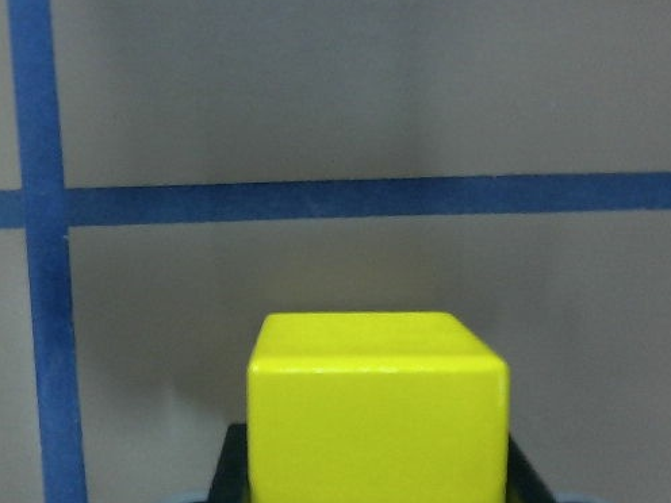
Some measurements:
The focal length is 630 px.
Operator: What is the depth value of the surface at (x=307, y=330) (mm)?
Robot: 149 mm
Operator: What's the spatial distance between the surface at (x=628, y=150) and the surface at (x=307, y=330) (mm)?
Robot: 102 mm
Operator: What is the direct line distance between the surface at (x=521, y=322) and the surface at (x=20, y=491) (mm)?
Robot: 148 mm
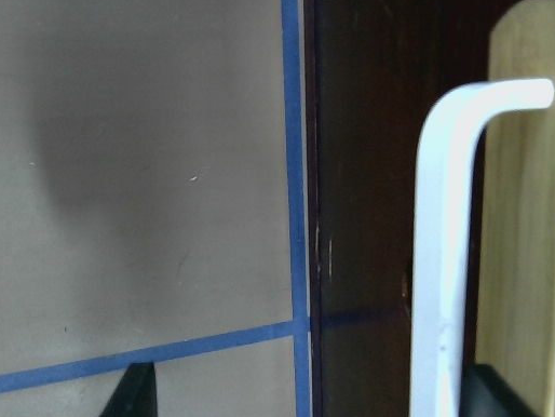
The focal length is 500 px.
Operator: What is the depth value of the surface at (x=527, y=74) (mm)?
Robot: 135 mm
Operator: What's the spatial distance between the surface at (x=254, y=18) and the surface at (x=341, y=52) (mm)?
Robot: 56 mm
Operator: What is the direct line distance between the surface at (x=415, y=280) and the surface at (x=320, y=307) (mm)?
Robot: 159 mm
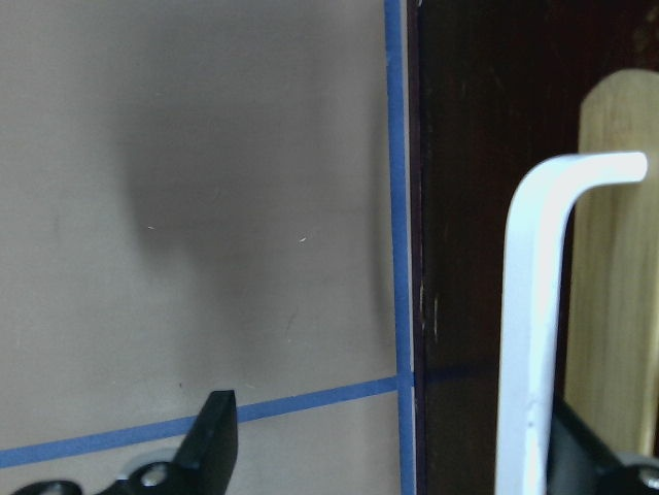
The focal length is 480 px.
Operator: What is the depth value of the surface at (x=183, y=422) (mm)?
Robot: 263 mm
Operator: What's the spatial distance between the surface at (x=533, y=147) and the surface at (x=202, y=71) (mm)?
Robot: 162 mm
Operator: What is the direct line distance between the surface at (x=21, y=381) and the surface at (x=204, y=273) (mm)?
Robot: 103 mm
